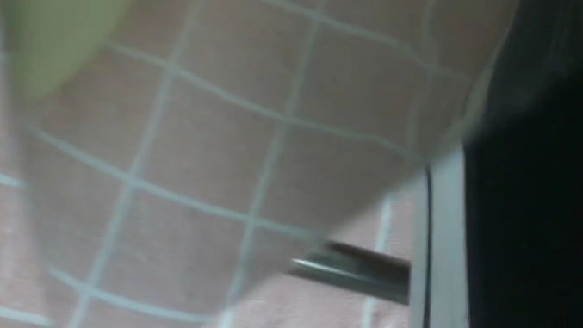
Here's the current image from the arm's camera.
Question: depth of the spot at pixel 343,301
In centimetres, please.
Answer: 26.2

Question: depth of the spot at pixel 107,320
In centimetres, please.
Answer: 23.6

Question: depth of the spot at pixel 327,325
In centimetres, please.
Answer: 25.8

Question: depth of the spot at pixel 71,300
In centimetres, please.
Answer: 23.4

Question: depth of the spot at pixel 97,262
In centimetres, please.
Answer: 24.0

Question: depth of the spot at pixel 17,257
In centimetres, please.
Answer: 23.3

